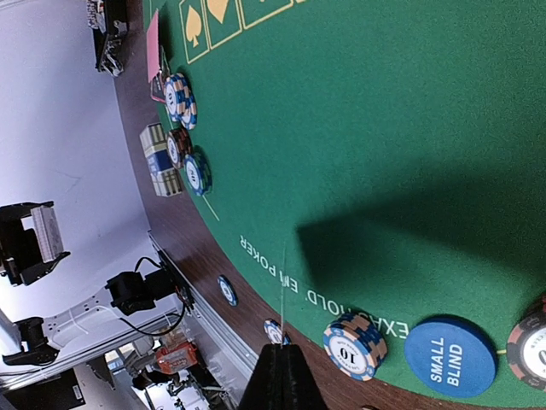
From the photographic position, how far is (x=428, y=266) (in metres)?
0.10

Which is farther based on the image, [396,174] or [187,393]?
[187,393]

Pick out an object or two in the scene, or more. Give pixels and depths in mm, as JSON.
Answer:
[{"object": "blue SMALL BLIND button", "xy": [450, 355], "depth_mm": 99}]

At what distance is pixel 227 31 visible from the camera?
156 millimetres

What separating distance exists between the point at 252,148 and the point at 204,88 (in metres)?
0.07

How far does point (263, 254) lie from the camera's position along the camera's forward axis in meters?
0.22

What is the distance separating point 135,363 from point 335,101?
47.74 inches

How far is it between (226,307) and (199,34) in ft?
1.06

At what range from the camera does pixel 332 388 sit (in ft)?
0.69

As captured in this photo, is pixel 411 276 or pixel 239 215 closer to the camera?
pixel 411 276

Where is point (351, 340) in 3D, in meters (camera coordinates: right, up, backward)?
(0.039, -0.072, -0.138)

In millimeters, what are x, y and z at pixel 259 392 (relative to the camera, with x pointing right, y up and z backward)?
(-4, -48, -62)

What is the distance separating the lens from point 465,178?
81mm

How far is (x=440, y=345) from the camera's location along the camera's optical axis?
0.10 metres

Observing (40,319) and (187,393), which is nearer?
(40,319)

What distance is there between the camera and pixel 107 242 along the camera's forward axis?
70.7cm

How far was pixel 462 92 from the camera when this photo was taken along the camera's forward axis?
0.07 m

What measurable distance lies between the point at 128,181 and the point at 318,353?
689mm
